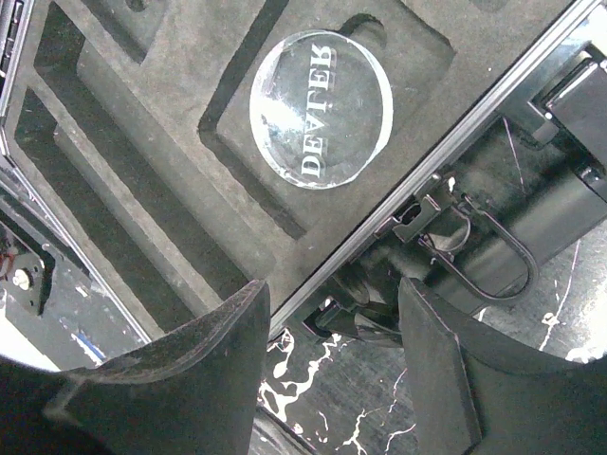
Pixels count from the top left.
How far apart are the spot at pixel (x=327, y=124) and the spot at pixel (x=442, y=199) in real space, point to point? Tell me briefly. I'd say 2 in.
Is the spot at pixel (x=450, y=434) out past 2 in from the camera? Yes
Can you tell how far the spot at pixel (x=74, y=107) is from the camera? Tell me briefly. The depth is 9 in.
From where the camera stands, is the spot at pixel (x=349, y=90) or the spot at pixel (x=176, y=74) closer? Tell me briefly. The spot at pixel (x=349, y=90) is closest.
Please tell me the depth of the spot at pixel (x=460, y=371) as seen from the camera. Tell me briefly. Depth: 3 in.
